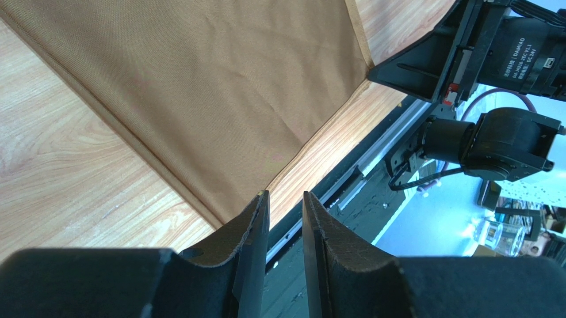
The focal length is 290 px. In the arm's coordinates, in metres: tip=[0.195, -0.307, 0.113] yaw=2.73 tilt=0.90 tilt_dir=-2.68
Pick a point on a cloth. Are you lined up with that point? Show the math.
Cloth: at (215, 78)
Going straight down, the gripper lands at: (203, 160)
Gap right in the image ~ 0.013 m
Gap up in the image ~ 0.063 m
Image right, in the arm's axes = (cos(yaw), sin(yaw)) = (cos(2.73), sin(2.73)) = (-0.916, 0.400)
Image up, in the arm's axes = (-sin(yaw), cos(yaw)) = (-0.400, -0.916)
Move = gap right * image right + gap up * image up = 0.013 * (-0.916, 0.400) + 0.063 * (-0.400, -0.916) = (-0.037, -0.053) m
Target = tip + move = (0.195, -0.307) + (-0.037, -0.053) = (0.158, -0.360) m
Distance to move = sqrt((-0.037)**2 + (-0.053)**2) = 0.065 m
Lined up (within 0.02 m)? 0.065 >= 0.02, so no
